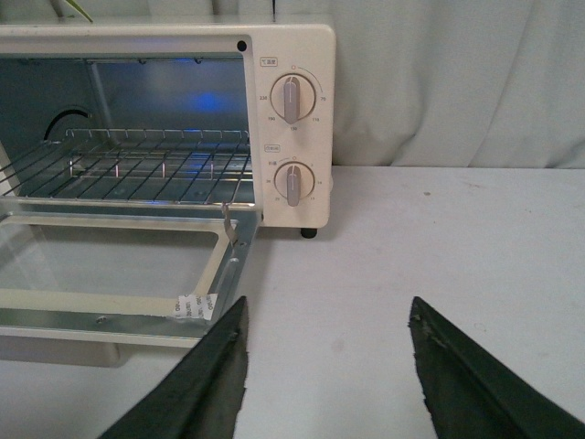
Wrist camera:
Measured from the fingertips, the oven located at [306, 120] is 225 millimeters away.
